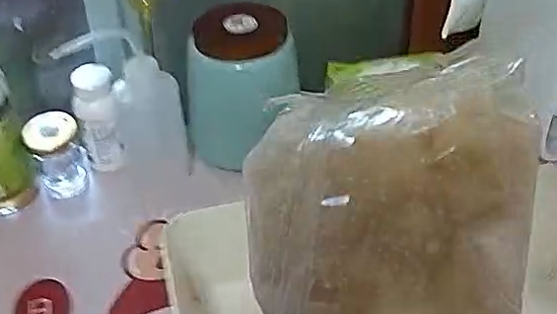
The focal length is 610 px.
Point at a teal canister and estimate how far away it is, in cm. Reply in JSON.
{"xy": [243, 63], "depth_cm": 49.5}
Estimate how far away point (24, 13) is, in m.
0.492
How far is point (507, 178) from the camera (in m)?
0.094
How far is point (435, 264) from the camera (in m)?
0.095
